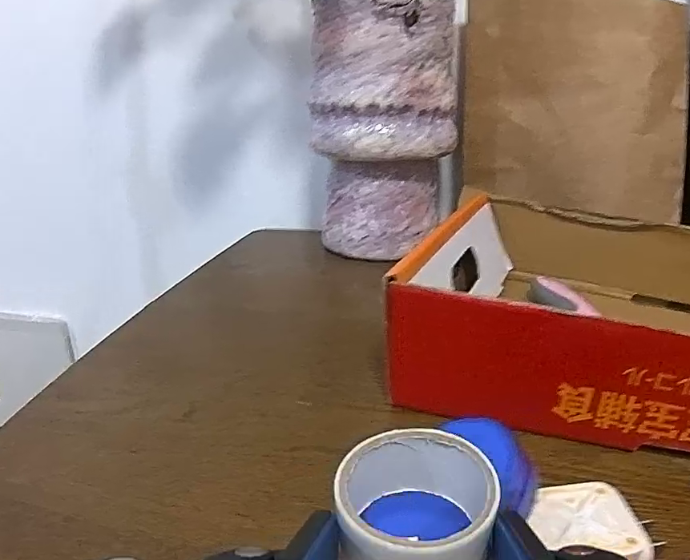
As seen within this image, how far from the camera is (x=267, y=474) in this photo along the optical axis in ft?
0.838

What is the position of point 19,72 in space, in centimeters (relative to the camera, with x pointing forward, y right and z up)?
(70.0, -44.8, 29.9)

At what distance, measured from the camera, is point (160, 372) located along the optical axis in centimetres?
34.8

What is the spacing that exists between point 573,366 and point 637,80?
1.066 feet

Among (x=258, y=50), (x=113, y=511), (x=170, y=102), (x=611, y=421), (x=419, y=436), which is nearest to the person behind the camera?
(x=419, y=436)

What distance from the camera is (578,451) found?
259 mm

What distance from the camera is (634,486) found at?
0.233 meters

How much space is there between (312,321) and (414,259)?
124 millimetres

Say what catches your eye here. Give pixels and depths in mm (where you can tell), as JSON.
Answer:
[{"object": "brown paper bag", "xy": [570, 100], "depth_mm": 475}, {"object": "white tape roll", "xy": [416, 513], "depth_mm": 148}, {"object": "cream square block", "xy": [590, 521], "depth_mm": 173}, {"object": "blue roll", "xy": [496, 457]}, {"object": "brown table", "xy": [140, 404], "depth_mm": 313}]

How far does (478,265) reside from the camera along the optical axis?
1.341 ft

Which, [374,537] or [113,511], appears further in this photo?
[113,511]

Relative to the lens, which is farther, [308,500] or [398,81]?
[398,81]

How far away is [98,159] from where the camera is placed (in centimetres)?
70.8

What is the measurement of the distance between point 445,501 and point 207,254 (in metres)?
0.595

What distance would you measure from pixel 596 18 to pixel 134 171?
0.537 meters

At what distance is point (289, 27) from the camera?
0.591 m

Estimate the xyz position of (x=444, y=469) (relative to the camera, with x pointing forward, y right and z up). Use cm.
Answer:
(15.2, 2.6, -5.0)

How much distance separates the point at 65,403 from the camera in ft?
1.037
